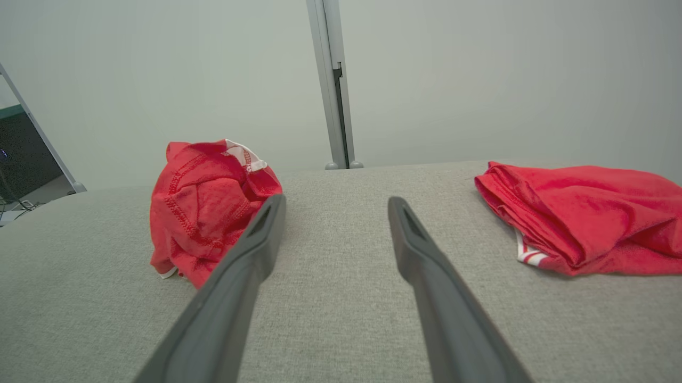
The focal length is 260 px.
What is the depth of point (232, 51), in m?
0.624
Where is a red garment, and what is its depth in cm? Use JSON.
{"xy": [211, 193], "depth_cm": 20.7}
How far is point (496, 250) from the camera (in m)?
0.238
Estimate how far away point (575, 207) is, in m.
0.226
